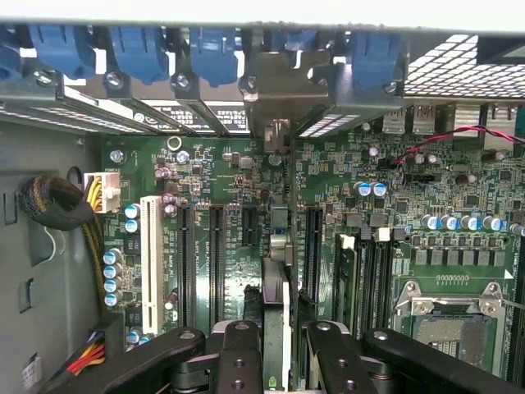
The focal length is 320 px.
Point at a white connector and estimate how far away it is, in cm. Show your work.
Position in the image: (152, 203)
Edge pixels: (150, 196), (153, 333)
Apparent size = √((153 - 150)² + (333 - 196)²) = 137 px
Actual size ≈ 8.7 cm
Distance = focal length · actual size / apparent size = 320 · 8.7 / 137 = 20.3 cm
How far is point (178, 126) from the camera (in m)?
0.174
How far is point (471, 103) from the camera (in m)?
0.173
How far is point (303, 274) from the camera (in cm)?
21.0
